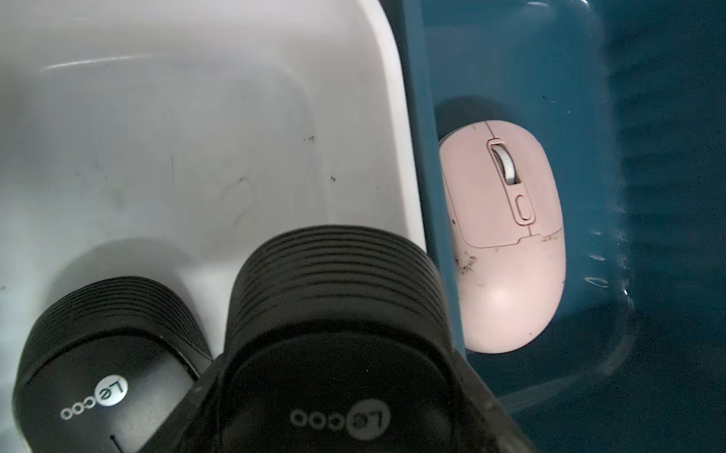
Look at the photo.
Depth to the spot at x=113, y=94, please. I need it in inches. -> About 5 inches
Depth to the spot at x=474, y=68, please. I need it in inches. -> About 7 inches
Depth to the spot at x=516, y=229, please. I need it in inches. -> About 5 inches
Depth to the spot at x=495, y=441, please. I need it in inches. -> About 3 inches
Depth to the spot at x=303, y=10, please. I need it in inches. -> About 4 inches
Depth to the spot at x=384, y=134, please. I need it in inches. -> About 4 inches
